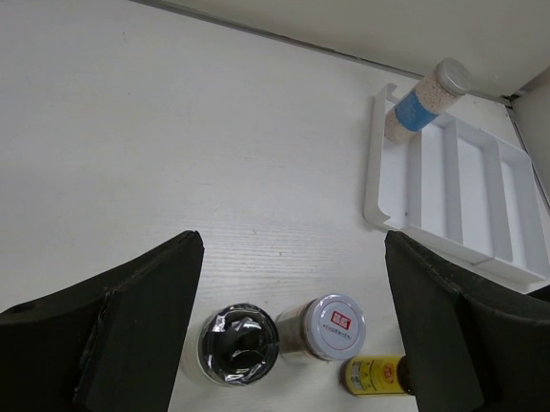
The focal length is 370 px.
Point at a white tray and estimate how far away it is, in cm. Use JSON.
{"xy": [456, 187], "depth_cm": 62.8}
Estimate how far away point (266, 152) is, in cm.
50.6
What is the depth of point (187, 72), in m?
0.500
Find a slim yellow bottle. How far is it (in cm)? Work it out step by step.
Pixel: (367, 375)
Endpoints: (376, 356), (377, 395)
Span in pixels = √((377 - 376)² + (395 - 356)²) = 39 px
Real span ≈ 3.8 cm
Depth = focal length · real span / span in pixels = 370 · 3.8 / 39 = 36.1 cm
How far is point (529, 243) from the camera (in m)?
0.666
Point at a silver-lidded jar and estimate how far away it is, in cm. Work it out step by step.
Pixel: (325, 329)
Endpoints: (317, 298), (325, 359)
Span in pixels = √((325 - 317)² + (359 - 298)²) = 62 px
Real span ≈ 5.4 cm
Depth = focal length · real span / span in pixels = 370 · 5.4 / 62 = 32.2 cm
